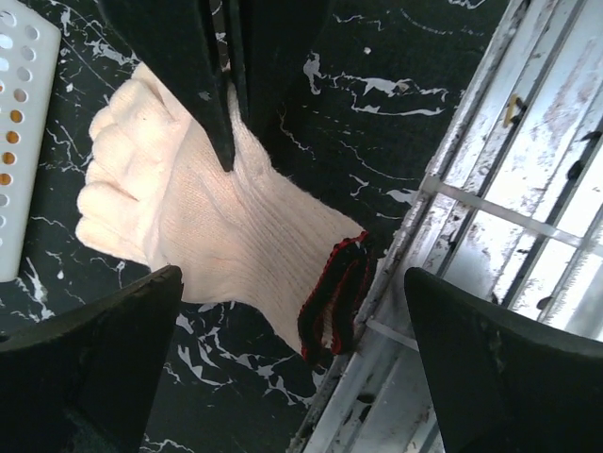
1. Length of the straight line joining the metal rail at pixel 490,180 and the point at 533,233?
around 2.9 centimetres
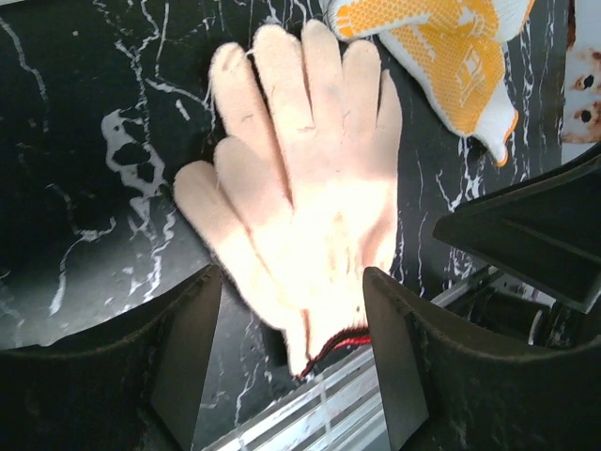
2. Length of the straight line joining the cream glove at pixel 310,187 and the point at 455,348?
around 16.9 centimetres
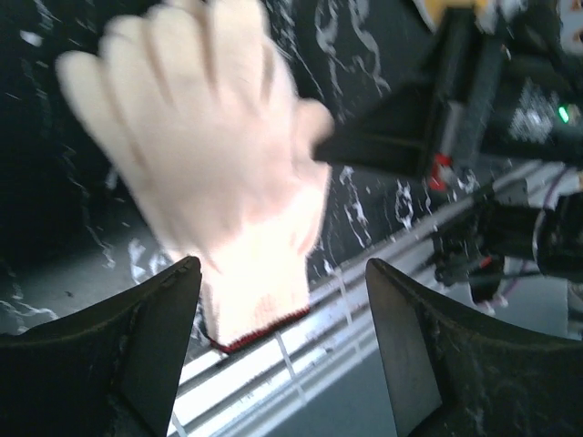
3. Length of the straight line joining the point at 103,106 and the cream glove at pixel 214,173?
around 6.9 centimetres
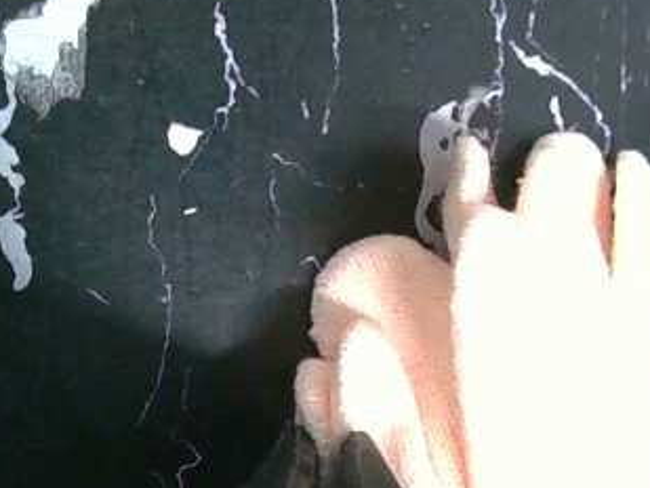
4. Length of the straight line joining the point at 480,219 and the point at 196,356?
around 6.0 centimetres
